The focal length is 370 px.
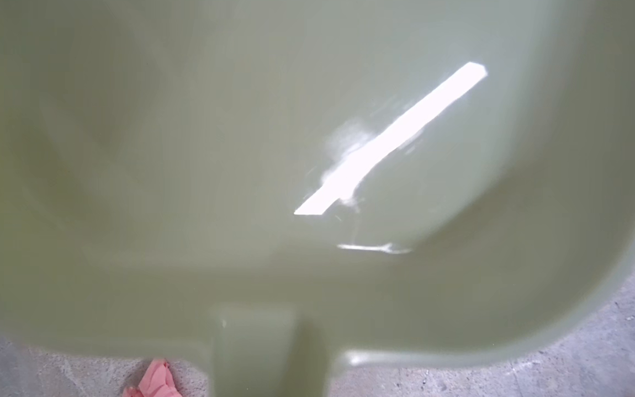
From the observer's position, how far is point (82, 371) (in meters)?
0.249

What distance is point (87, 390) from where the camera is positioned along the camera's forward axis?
9.84 inches

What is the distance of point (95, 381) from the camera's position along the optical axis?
24.9 cm

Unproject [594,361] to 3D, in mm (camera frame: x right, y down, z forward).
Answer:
(137, 78, 214)

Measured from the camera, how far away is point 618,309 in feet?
0.693

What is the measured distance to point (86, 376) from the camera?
0.249 m

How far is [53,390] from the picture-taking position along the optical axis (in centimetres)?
25.4

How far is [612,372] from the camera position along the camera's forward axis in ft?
0.701

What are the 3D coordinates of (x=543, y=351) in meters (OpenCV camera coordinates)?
(0.115, 0.076, 0.216)

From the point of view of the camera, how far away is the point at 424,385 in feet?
0.734

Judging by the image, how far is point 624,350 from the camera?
212mm
